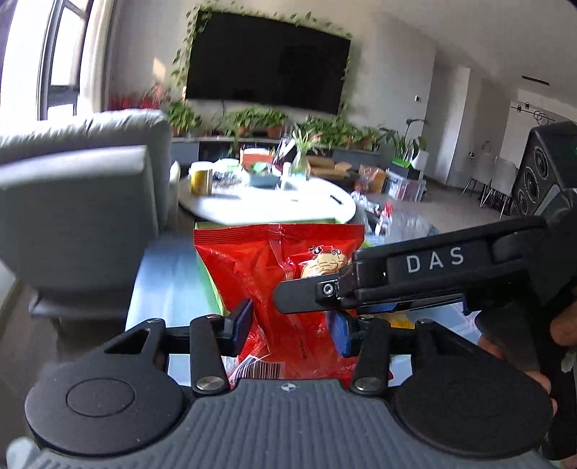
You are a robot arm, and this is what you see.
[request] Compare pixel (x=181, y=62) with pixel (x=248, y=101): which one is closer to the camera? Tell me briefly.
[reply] In the depth comparison of pixel (x=181, y=62) and pixel (x=248, y=101), the closer one is pixel (x=181, y=62).
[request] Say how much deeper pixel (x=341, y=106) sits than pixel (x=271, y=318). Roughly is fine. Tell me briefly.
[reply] The distance from the camera to pixel (x=341, y=106) exceeds that to pixel (x=271, y=318) by 8 feet.
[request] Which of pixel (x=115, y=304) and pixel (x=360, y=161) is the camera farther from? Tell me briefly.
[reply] As for pixel (x=115, y=304) and pixel (x=360, y=161), the farther away is pixel (x=360, y=161).
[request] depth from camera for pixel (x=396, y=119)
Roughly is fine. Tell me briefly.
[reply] Pixel (x=396, y=119) appears at a camera distance of 10 feet.
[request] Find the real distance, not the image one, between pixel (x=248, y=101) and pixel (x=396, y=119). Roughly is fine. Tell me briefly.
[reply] The distance from pixel (x=248, y=101) to pixel (x=396, y=119) is 6 feet.
